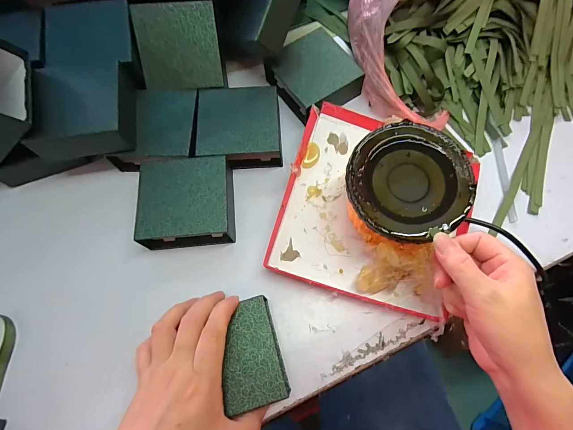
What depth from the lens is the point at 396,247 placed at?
0.287m

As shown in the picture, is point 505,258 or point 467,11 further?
point 467,11

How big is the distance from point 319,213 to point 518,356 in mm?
221

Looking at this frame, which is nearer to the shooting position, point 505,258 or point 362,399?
point 505,258

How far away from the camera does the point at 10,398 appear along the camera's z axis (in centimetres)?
48.8

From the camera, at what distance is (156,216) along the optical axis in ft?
1.119

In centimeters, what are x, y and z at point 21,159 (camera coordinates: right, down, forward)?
(-27.2, -5.6, 36.6)

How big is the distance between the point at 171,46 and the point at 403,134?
11.17 inches

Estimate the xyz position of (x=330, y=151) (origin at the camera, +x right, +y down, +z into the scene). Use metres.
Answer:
(0.053, -0.073, 0.380)

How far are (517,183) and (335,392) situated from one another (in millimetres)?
359

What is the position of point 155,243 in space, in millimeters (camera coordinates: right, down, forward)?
(-139, 31, 359)

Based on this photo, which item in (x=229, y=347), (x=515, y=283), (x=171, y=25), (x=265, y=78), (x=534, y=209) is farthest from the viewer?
(x=265, y=78)

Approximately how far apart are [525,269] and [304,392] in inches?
8.82

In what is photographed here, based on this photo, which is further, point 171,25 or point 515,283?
point 171,25

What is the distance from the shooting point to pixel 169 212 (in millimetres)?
342

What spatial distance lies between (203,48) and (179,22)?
0.035 m

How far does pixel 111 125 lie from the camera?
34.3 cm

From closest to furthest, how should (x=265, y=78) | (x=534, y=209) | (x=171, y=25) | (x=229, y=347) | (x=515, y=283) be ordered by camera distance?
(x=515, y=283)
(x=229, y=347)
(x=534, y=209)
(x=171, y=25)
(x=265, y=78)

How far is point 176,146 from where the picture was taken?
0.373 metres

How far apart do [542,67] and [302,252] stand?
402 mm

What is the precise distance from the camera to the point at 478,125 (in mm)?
395

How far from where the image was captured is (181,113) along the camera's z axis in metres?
0.388

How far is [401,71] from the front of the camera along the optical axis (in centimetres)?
39.5
